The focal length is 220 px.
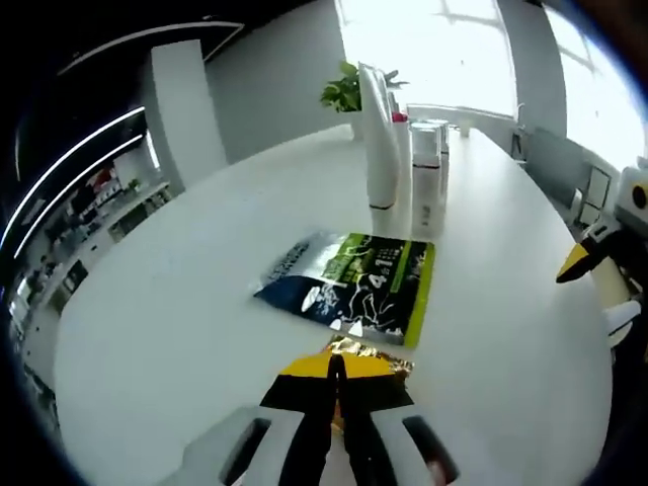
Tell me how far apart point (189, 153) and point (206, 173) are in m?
0.34

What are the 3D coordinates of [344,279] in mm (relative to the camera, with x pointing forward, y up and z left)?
(189, -22, -9)

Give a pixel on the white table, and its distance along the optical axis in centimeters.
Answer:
[152, 304], 20.7 centimeters

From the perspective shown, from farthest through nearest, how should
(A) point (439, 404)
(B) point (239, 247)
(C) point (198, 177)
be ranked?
(C) point (198, 177) → (B) point (239, 247) → (A) point (439, 404)

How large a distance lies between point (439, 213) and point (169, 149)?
2620mm

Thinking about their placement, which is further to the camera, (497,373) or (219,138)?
(219,138)

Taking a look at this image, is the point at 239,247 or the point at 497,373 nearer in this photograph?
the point at 497,373

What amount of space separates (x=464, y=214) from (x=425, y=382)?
229 millimetres

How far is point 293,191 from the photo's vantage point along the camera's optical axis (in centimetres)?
39.5

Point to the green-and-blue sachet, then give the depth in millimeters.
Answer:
[349, 284], 184 millimeters

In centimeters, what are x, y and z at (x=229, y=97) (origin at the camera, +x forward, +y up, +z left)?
(189.8, 197.0, 130.8)

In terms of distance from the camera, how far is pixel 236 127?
7.089 ft

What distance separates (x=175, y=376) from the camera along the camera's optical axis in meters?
0.13

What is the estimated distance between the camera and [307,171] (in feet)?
1.62

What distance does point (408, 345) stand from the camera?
134 millimetres

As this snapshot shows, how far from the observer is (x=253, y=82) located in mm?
1854

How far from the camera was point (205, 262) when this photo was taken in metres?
0.26

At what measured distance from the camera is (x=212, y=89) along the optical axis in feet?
5.55

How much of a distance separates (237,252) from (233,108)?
2.77 meters

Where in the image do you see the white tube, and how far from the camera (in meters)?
(378, 137), 0.179 meters
